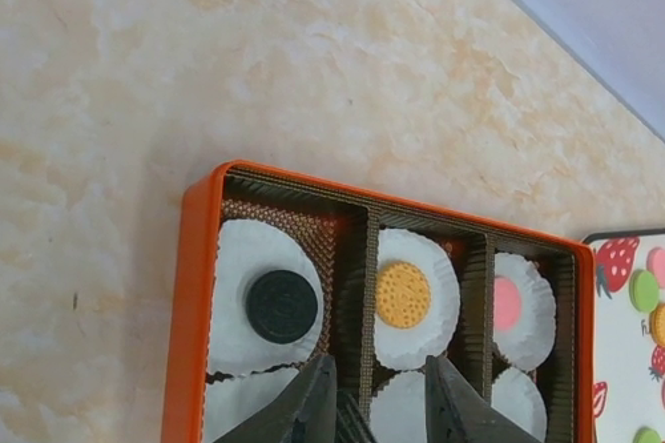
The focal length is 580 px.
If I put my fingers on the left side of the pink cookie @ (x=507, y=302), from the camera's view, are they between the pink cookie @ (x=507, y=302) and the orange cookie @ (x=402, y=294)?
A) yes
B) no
A
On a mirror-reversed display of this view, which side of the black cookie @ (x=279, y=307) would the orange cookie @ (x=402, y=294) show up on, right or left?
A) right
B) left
B
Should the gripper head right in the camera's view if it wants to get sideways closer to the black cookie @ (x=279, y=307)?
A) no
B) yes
A
